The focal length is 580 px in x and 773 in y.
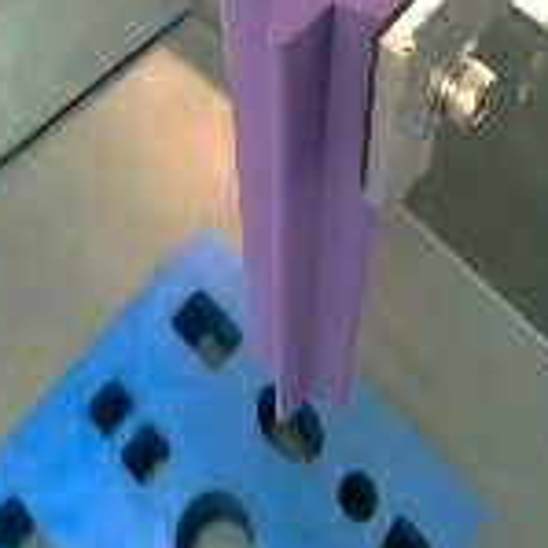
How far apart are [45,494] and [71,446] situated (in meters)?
0.023

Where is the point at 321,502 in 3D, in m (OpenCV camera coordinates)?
(0.028, 0.097, 0.333)

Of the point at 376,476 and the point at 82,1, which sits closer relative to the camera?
the point at 376,476

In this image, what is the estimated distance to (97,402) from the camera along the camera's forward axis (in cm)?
36.4

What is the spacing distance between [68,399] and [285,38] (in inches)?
11.49

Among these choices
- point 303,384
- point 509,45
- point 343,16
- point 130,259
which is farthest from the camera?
point 130,259

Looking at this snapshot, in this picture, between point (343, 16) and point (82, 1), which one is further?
point (82, 1)

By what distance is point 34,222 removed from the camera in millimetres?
471

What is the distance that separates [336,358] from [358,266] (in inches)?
1.61

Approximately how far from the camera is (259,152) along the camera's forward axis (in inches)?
6.00

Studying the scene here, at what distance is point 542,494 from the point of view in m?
0.383

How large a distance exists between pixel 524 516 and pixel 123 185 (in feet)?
1.171

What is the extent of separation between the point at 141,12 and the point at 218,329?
27.2cm

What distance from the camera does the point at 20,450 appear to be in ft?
1.135

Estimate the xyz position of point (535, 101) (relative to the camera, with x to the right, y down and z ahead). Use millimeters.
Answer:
(162, -80, 345)

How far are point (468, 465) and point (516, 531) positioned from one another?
1.63 inches

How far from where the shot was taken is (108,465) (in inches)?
13.49

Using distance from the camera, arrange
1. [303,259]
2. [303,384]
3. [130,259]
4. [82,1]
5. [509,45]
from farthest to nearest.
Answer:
[82,1] → [130,259] → [509,45] → [303,384] → [303,259]

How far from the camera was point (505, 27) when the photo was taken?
1.093ft

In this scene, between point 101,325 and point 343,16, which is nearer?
point 343,16

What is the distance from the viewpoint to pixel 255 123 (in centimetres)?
14.7

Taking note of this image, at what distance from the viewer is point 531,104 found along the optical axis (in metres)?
0.348

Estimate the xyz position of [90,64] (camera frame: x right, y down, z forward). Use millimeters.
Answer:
(-169, -145, 523)
